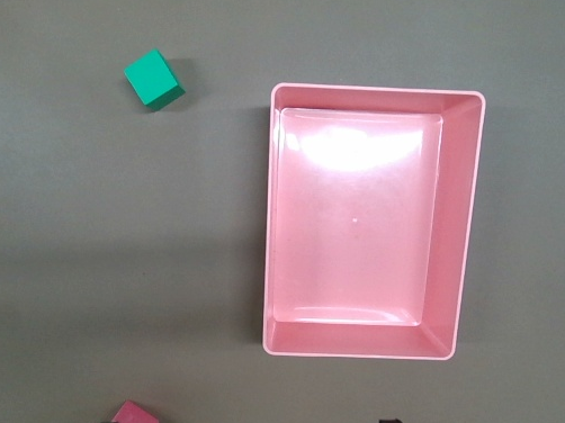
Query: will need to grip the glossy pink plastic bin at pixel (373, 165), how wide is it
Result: Around 25.3 cm across.
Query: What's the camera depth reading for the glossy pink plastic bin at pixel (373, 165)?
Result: Estimated at 58.8 cm.
